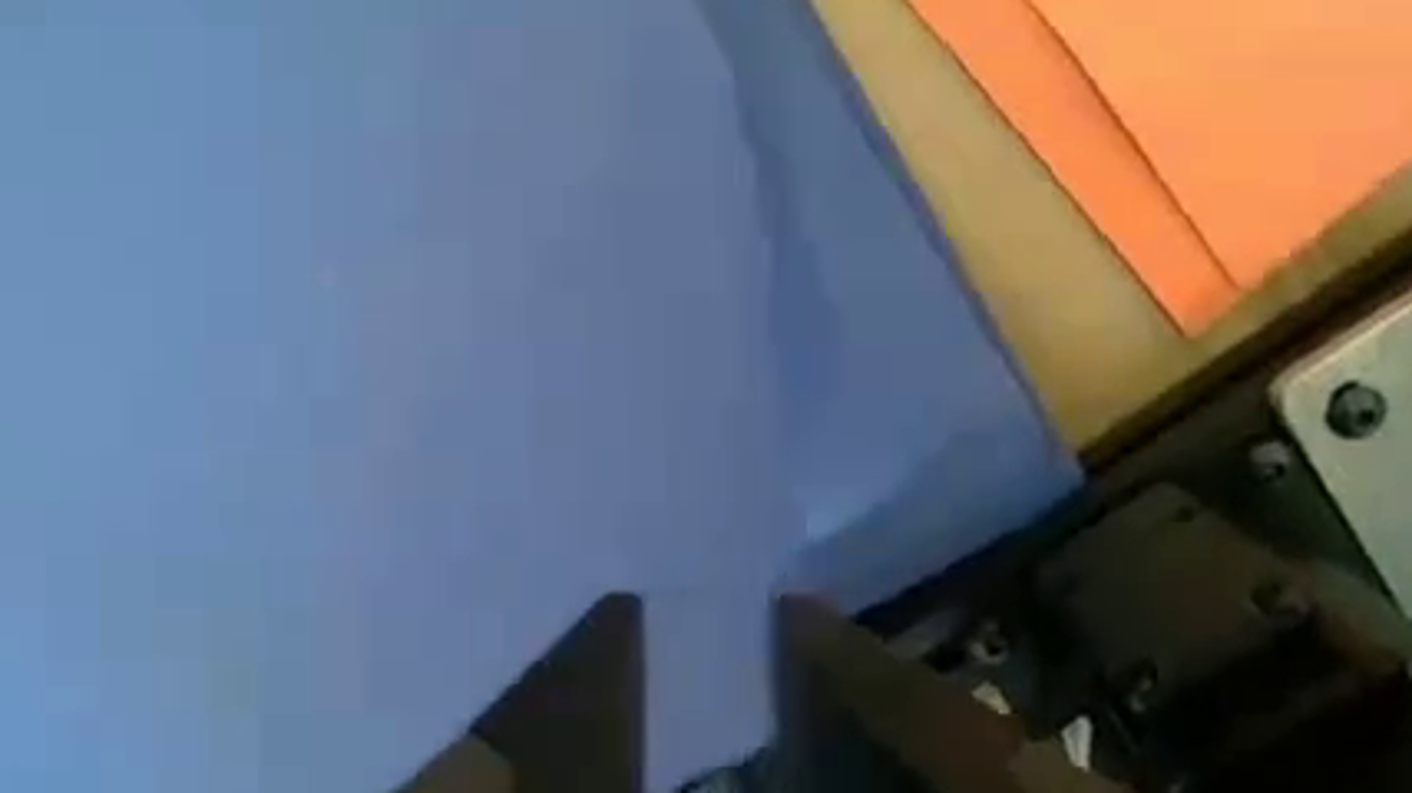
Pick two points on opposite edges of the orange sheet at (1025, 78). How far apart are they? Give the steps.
True span ≈ 1.4 cm
Opposite edges: (997, 103), (1063, 47)
Span in the image = sqrt((1063 - 997)^2 + (103 - 47)^2) = 87 px
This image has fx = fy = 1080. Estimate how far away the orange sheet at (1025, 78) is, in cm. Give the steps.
Distance = focal length * true span / span in the image = 1080 * 1.4 / 87 = 17.4 cm
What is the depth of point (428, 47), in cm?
18.5
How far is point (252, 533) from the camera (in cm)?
21.6
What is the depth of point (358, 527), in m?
0.21
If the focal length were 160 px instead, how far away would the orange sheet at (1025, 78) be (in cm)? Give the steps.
Distance = focal length * true span / span in the image = 160 * 1.4 / 87 = 2.6 cm
